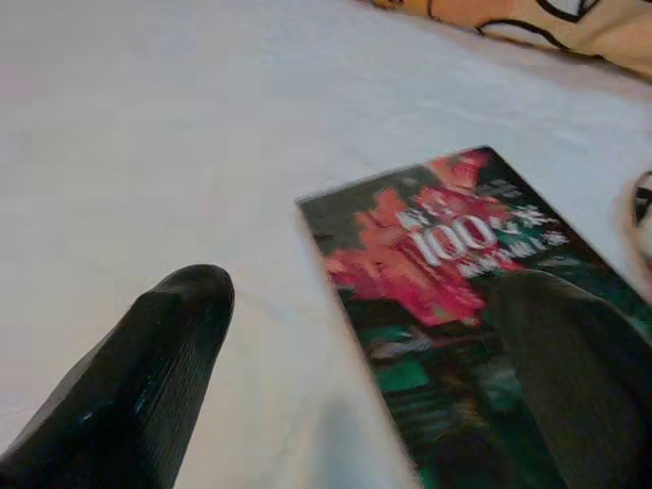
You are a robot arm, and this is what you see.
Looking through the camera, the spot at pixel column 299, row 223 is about 10 inches away.
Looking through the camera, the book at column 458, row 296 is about 8 inches away.
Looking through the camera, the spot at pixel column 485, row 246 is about 9 inches away.
